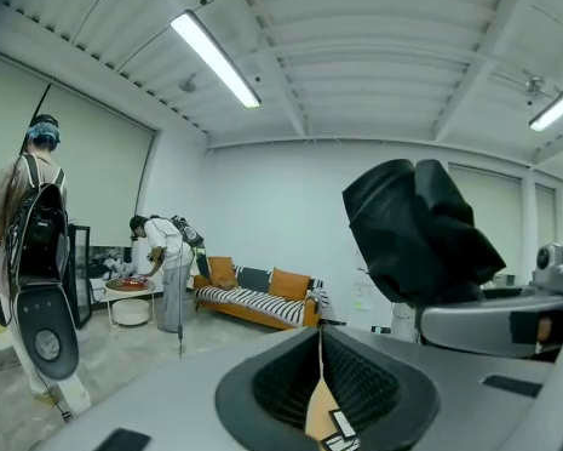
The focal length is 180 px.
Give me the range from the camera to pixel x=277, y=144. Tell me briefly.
3.0 meters.
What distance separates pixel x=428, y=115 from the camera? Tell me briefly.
Maybe 1.7 meters.
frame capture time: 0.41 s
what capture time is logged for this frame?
The logged capture time is 0.41 s.
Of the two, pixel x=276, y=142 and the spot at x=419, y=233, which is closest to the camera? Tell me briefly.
Looks like the spot at x=419, y=233.
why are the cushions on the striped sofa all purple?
They aren't, some are orange.
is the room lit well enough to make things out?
Yes, ceiling tube lights keep the room bright enough to see clearly.
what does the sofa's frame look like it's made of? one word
Wood
